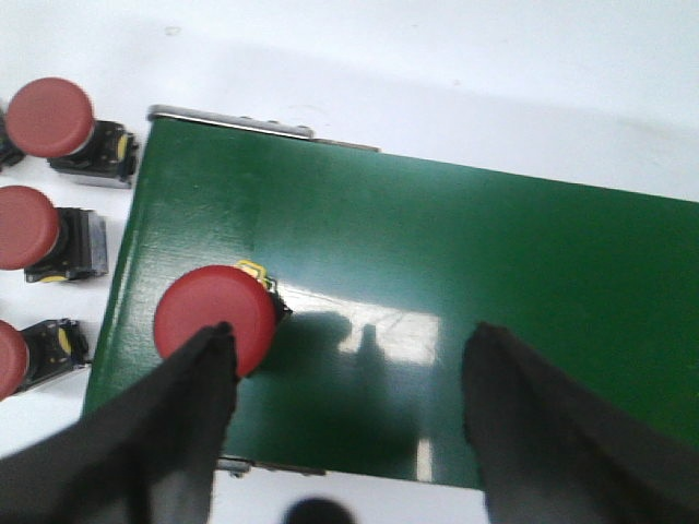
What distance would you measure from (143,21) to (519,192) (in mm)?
248

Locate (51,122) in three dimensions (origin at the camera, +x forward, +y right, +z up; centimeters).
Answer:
(24.6, -13.6, 5.2)

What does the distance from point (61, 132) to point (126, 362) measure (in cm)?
10.9

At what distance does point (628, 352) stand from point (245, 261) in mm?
182

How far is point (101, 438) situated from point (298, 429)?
6.86 inches

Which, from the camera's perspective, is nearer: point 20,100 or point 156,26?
point 20,100

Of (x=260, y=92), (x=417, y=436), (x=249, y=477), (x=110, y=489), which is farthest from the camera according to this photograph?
(x=260, y=92)

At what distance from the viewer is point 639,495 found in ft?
0.202

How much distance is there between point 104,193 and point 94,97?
5.9 centimetres

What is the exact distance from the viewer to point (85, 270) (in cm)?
28.5

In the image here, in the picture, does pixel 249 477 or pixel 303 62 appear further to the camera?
pixel 303 62

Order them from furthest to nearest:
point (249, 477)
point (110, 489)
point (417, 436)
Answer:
1. point (249, 477)
2. point (417, 436)
3. point (110, 489)

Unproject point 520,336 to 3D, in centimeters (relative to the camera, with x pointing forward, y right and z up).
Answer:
(24.9, 7.9, -4.6)

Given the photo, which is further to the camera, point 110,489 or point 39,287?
point 39,287

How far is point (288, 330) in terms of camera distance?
0.243 m

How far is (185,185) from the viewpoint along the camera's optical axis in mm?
250

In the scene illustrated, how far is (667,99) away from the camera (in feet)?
1.137

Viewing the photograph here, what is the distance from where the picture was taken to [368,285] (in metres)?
0.248

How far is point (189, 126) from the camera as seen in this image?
0.832 feet

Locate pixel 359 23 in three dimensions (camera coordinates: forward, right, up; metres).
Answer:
(0.342, 0.006, 0.136)

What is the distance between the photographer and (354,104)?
0.333m

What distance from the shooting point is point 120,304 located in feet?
0.789

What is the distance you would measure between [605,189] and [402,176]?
0.325ft
